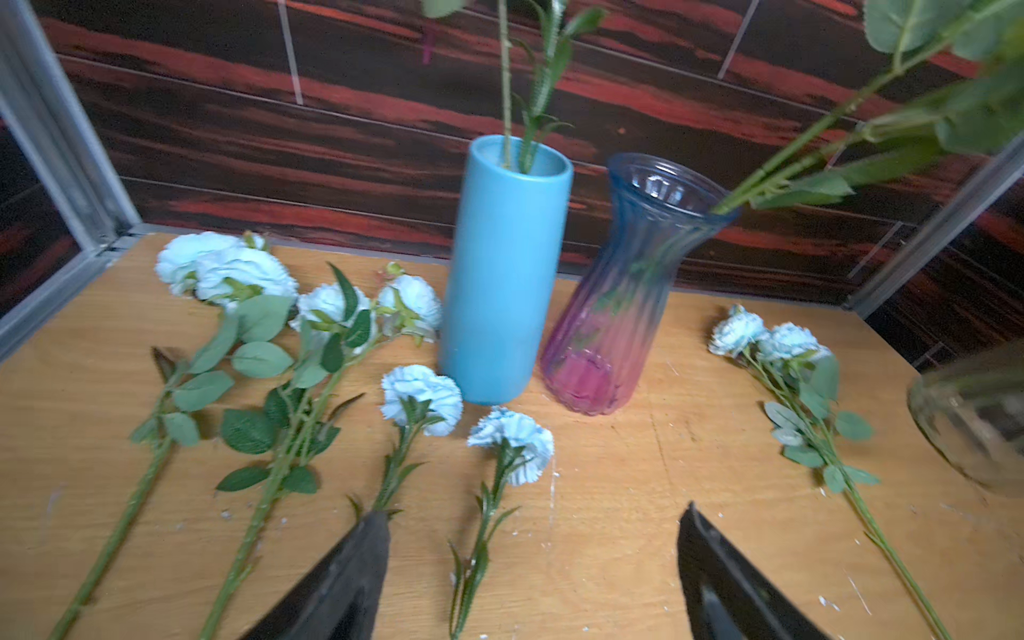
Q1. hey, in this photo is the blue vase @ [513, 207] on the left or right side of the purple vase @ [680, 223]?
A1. left

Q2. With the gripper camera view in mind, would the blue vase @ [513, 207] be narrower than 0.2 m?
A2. yes

